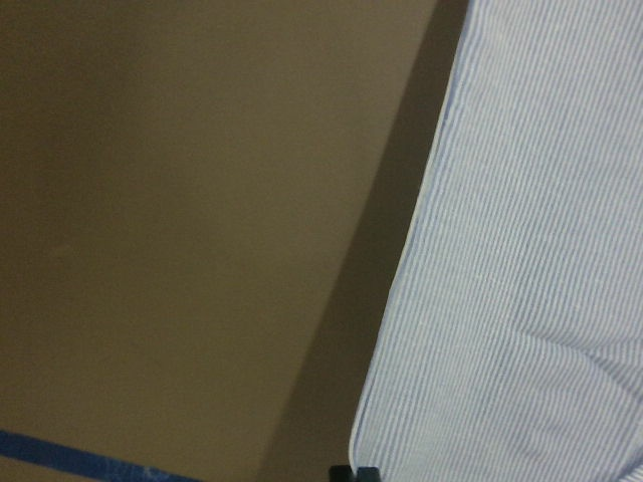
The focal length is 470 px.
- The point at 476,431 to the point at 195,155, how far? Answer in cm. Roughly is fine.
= 15
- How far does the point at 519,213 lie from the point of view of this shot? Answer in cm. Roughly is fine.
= 18
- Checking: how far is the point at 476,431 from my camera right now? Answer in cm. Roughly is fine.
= 19
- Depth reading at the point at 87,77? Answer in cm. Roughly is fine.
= 17
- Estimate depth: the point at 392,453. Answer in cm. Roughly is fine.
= 18
